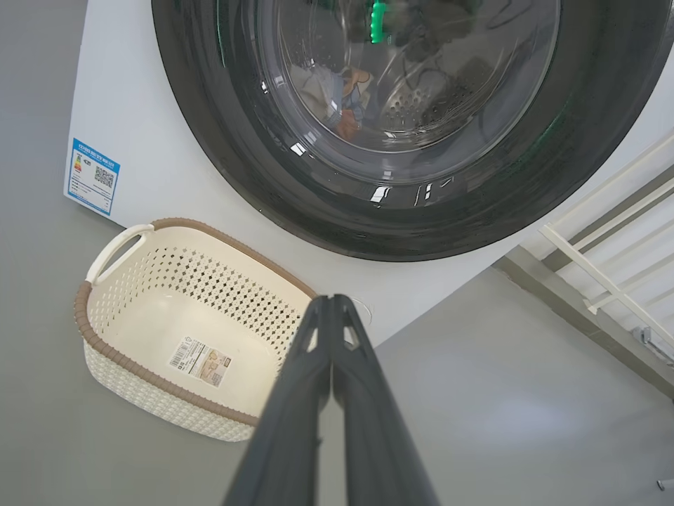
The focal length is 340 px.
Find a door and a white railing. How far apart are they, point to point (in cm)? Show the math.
Door: pixel (440, 217), depth ~ 39.6 cm
White railing: pixel (663, 232), depth ~ 127.7 cm
Difference across the image ~ 115.9 cm
Depth difference = 127.7 - 39.6 = 88.1 cm
Total distance = sqrt(difference across the image**2 + depth difference**2) = sqrt(115.9**2 + 88.1**2) = 145.6 cm
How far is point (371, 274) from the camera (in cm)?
51.8
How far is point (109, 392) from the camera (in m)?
0.401
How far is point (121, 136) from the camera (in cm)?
42.3
